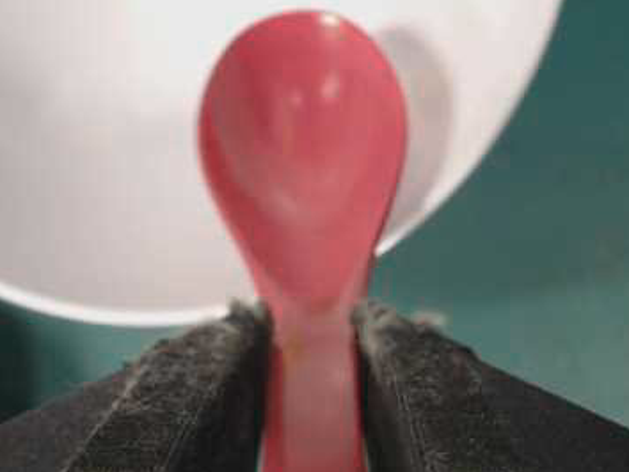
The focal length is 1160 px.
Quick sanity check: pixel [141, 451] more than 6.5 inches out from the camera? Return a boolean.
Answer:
false
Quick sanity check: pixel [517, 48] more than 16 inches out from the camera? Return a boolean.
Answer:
false
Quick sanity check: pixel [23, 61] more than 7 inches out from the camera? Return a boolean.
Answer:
true
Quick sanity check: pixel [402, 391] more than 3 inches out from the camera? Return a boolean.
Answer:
true
